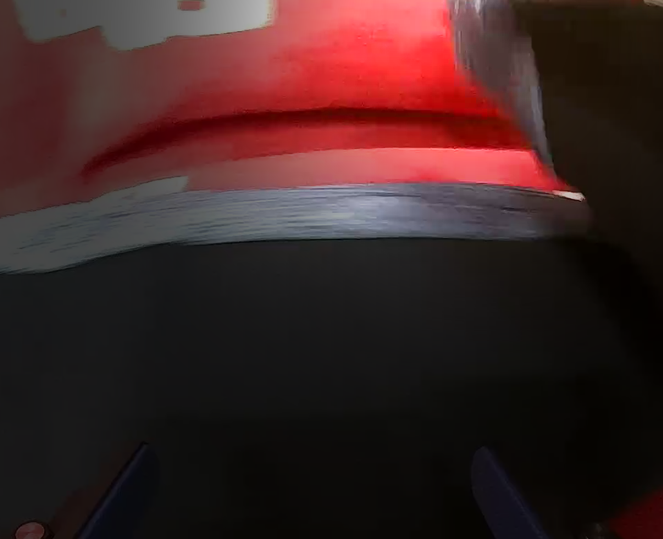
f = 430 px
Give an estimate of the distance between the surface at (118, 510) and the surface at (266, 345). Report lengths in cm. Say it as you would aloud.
thirteen centimetres
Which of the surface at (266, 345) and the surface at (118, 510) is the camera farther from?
the surface at (266, 345)
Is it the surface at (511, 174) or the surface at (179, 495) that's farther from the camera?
the surface at (511, 174)
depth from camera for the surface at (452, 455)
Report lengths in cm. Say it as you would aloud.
eighteen centimetres
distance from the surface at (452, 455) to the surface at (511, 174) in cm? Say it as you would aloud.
nineteen centimetres
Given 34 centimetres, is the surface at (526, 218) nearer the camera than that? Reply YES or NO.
YES
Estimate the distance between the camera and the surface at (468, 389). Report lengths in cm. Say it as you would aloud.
twenty centimetres
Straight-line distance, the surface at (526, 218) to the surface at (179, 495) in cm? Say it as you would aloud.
twenty-five centimetres
